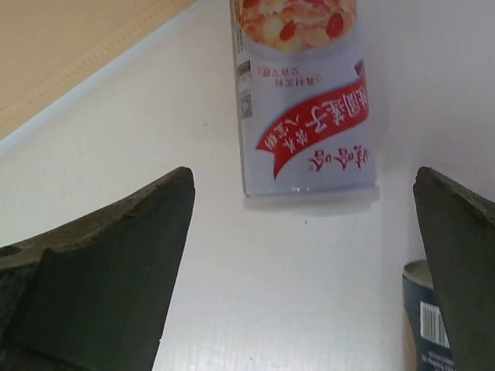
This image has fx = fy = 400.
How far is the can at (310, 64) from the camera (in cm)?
18.9
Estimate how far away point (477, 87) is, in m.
0.225
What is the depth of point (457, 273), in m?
0.107
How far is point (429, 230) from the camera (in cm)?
13.1
